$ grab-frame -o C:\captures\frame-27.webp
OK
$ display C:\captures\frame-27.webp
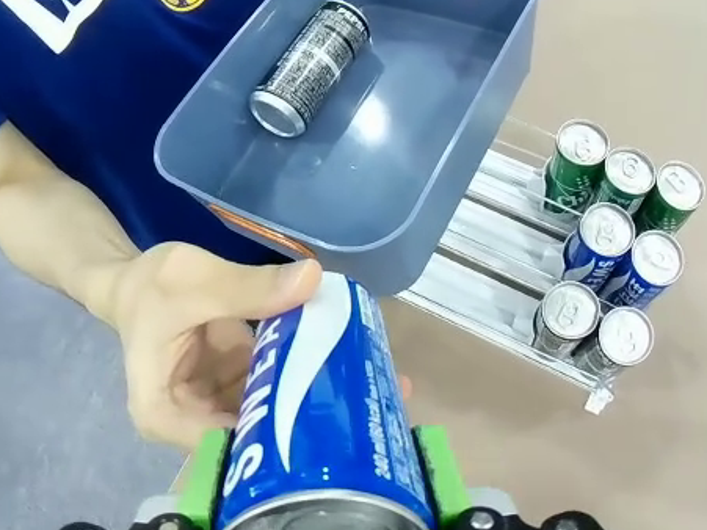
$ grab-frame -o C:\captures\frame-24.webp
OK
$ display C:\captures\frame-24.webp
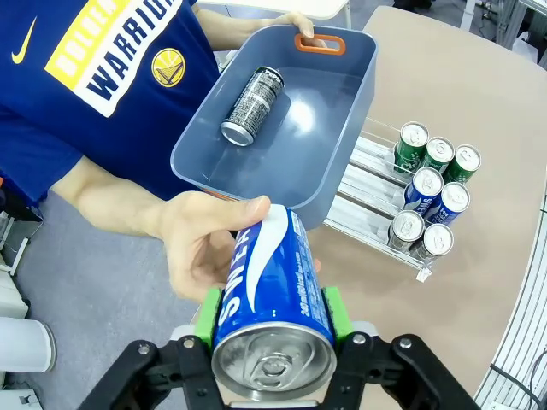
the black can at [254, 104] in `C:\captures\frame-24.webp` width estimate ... 5 centimeters
